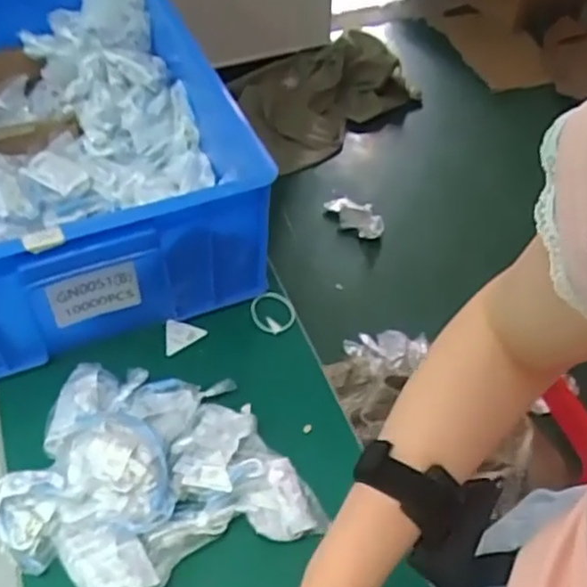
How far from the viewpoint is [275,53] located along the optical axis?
214.7 cm

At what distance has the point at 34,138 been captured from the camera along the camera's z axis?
75.9 centimetres

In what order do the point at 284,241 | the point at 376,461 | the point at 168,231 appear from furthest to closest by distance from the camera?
1. the point at 284,241
2. the point at 168,231
3. the point at 376,461

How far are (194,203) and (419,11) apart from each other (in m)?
2.37

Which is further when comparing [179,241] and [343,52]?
[343,52]

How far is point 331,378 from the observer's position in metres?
1.42

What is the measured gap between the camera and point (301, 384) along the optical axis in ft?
2.15

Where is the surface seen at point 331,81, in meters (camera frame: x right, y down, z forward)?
(0.117, -0.657, 2.170)

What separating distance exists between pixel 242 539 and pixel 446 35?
8.163 feet

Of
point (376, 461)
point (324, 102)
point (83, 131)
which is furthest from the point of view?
point (324, 102)

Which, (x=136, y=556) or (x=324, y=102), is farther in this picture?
(x=324, y=102)

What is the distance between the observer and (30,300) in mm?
574

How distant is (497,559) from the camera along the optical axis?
456mm

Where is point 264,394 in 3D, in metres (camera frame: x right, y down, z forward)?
(-0.027, 0.093, 0.637)

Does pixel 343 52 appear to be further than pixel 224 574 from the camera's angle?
Yes

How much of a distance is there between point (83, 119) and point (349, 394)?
0.83 meters

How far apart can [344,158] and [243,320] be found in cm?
137.0

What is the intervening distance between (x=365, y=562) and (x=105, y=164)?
53.0cm

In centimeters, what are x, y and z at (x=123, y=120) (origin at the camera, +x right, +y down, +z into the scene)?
(-18.5, -18.8, 75.0)

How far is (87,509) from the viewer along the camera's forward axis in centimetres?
53.6

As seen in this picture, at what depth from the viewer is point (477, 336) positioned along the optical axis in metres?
0.40

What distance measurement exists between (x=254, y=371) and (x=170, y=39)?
369 mm

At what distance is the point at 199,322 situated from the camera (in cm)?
68.7
